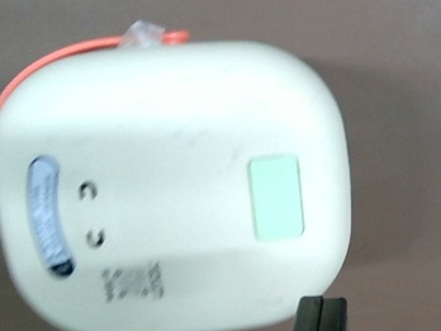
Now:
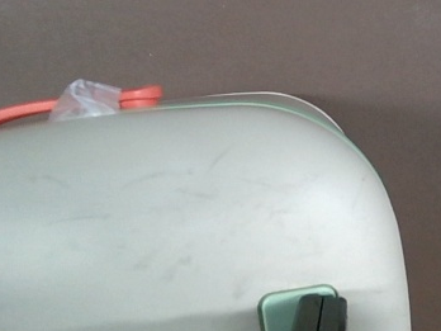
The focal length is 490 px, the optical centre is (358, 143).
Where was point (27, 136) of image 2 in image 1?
[105, 56]
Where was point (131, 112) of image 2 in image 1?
[170, 46]
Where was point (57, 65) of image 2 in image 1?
[103, 26]
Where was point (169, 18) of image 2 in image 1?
out of view
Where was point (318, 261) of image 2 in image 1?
[286, 140]
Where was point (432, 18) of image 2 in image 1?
[395, 0]
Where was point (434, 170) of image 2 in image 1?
[394, 121]
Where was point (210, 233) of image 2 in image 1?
[219, 118]
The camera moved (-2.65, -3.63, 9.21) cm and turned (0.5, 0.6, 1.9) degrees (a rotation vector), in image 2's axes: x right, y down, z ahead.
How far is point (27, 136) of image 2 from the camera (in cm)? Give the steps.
In image 1: (105, 56)
Lens distortion: small
Without the rotation = (105, 56) rotated by (-0.5, -0.6, -1.9) degrees = (96, 68)
Parallax in x = 96 - 27 = 69 px
Pixels from centre = 96 - 358 = -262 px
Depth = (focal length * move right - pixels from centre * move ahead) / parallax = (490 * (-2.65) - (-262) * 9.21) / 69 = (-1298.5 - (-2413.02)) / 69 = 1114.52 / 69 = 16.2 cm
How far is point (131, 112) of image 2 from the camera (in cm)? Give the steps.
In image 1: (170, 46)
Lens distortion: small
Without the rotation = (170, 46) rotated by (-0.5, -0.6, -1.9) degrees = (161, 56)
Parallax in y = 56 - 112 = -56 px
Pixels from centre = 56 - 143 = -87 px
Depth = (focal length * move down - pixels from centre * move ahead) / parallax = (490 * (-3.63) - (-87) * 9.21) / (-56) = (-1778.7 - (-801.27)) / (-56) = -977.43 / (-56) = 17.5 cm
